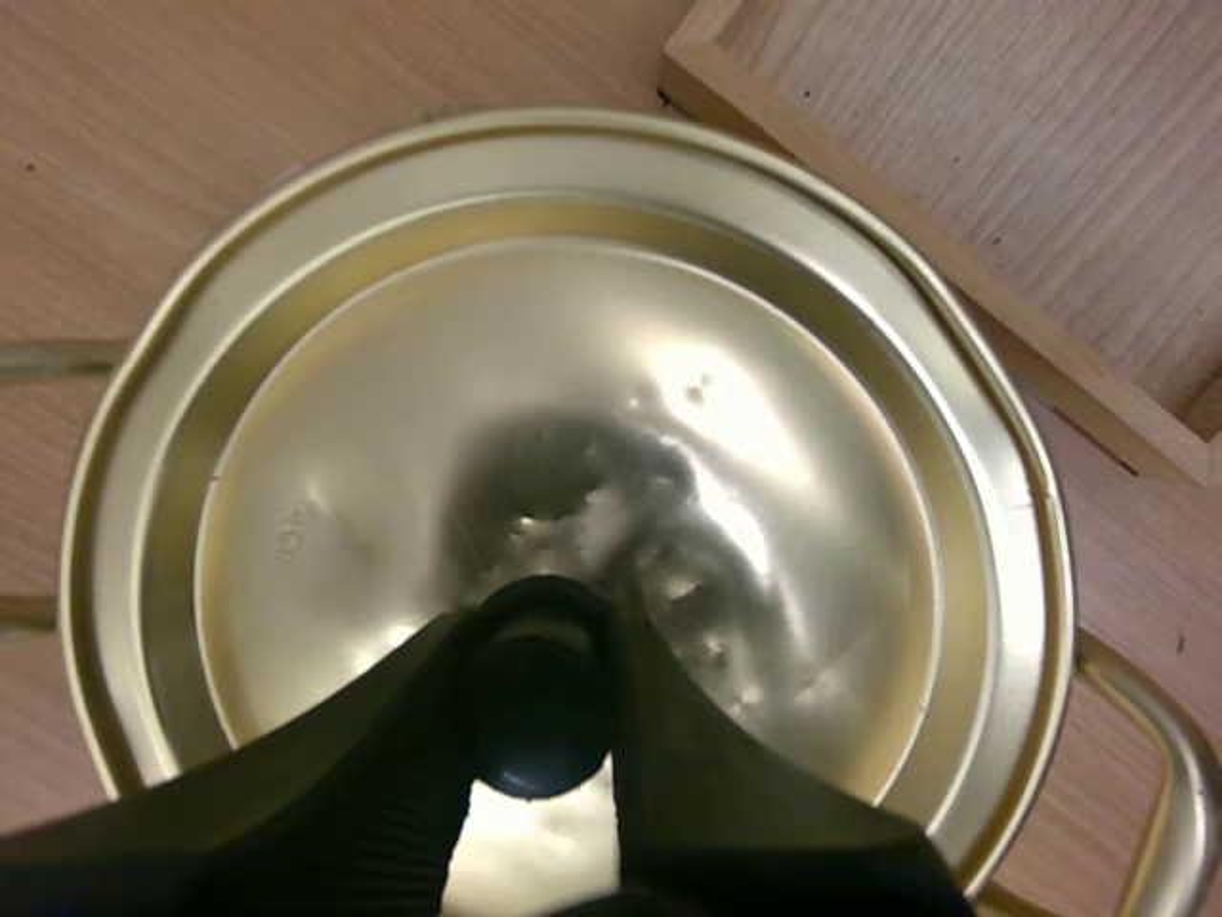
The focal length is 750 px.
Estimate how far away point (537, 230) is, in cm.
12.3
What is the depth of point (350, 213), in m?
0.119
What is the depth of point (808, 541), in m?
0.128
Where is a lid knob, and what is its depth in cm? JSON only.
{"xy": [545, 713], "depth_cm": 10.4}
